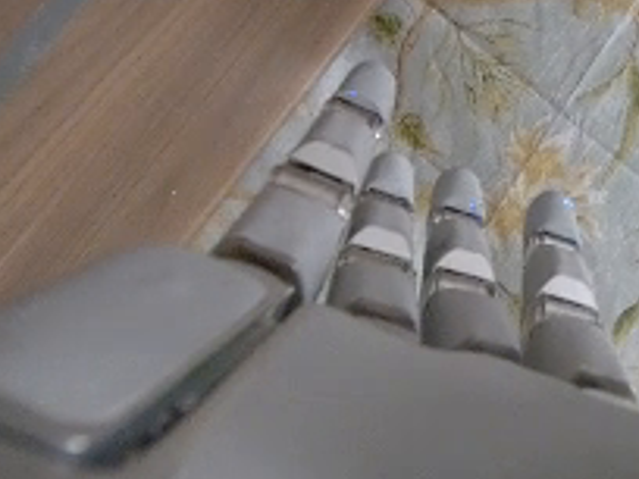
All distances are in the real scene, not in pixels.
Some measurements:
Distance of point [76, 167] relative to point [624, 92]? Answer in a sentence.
My estimate is 36.6 centimetres.

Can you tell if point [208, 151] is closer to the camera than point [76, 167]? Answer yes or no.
no

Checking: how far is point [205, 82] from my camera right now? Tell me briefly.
Roughly 47.7 centimetres from the viewpoint.

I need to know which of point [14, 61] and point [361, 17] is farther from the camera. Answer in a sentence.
Point [361, 17] is deeper.

